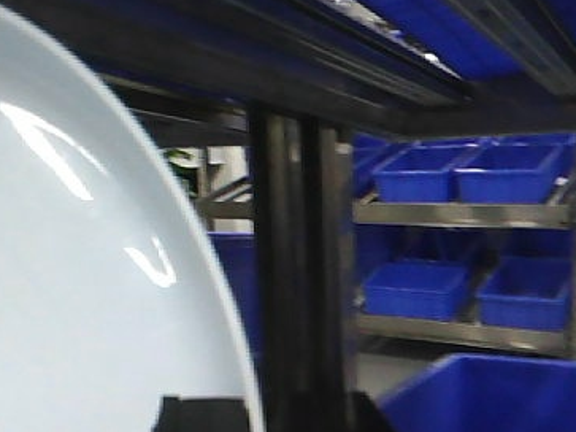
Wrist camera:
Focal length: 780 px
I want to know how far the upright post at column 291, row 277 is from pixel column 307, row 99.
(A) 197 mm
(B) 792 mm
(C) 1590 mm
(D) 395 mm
(A) 197 mm
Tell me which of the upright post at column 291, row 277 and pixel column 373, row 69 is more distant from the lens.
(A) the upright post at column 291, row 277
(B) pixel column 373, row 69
(A) the upright post at column 291, row 277
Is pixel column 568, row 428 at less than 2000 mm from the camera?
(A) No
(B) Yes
(B) Yes
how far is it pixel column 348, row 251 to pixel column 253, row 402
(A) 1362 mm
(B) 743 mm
(B) 743 mm
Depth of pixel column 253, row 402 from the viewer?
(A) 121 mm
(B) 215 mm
(A) 121 mm
